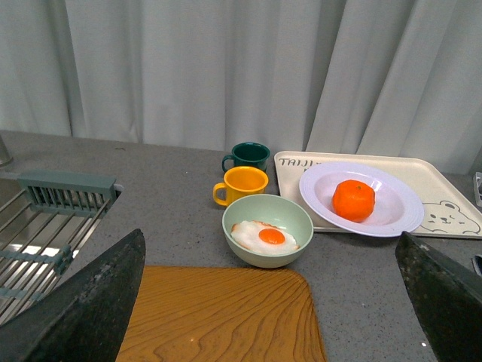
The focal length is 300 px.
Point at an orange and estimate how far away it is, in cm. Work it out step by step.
Location: (354, 197)
Edge pixels: (333, 193), (373, 207)
Apparent span = √((373 - 333)² + (207 - 193)²) = 42 px
Real span ≈ 7.0 cm
Distance from the camera = focal length × real span / apparent span = 300 × 7.0 / 42 = 50.0 cm
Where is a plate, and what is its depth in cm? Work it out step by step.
Location: (397, 213)
Edge pixels: (301, 179), (422, 219)
Apparent span = √((422 - 301)² + (219 - 179)²) = 127 px
Real span ≈ 22.2 cm
Distance from the camera = focal length × real span / apparent span = 300 × 22.2 / 127 = 52.4 cm
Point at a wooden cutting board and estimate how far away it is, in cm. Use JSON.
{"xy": [203, 314], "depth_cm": 36.2}
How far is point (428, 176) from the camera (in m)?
0.693
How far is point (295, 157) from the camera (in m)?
0.724
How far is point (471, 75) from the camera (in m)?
0.599
